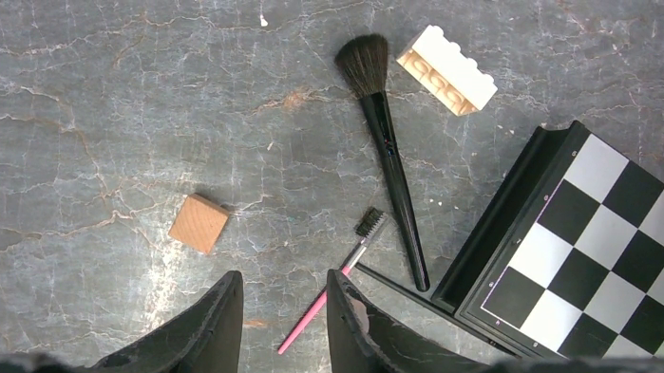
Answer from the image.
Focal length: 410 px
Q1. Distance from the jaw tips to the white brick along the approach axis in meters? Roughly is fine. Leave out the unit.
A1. 0.17

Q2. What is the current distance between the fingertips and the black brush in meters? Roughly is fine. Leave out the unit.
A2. 0.18

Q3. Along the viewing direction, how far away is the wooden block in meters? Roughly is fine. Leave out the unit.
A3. 0.27

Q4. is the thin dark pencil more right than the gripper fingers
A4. Yes.

